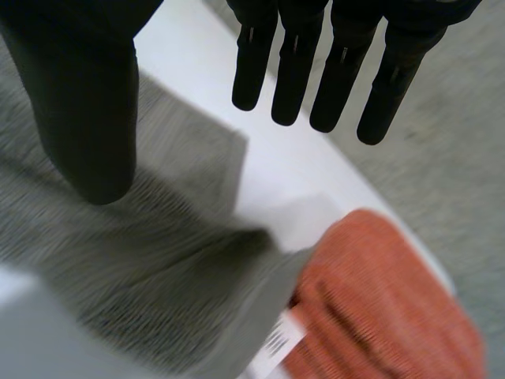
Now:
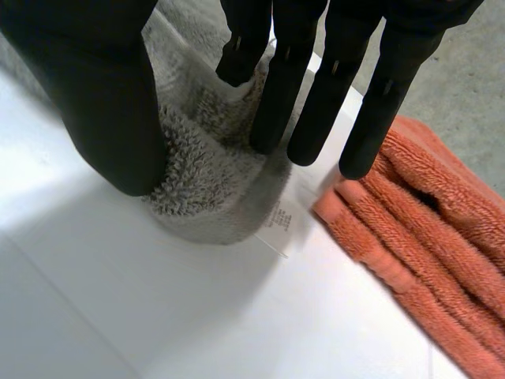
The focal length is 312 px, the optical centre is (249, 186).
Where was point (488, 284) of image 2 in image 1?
out of view
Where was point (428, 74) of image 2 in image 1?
[413, 154]
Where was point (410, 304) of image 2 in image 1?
out of view
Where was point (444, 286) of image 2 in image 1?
out of view
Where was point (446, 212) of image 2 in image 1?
[375, 357]
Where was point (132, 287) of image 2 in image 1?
out of view
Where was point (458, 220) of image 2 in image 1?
[384, 367]
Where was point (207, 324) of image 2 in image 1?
out of view
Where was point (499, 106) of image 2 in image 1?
[477, 194]
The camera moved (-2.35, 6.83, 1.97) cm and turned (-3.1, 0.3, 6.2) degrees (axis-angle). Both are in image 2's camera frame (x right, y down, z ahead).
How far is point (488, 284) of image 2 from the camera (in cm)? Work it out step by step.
Match in image 1: out of view, so can't triangulate
Depth ≈ 16.4 cm
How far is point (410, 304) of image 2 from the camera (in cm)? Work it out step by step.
Match in image 1: out of view, so can't triangulate
Depth ≈ 17.8 cm
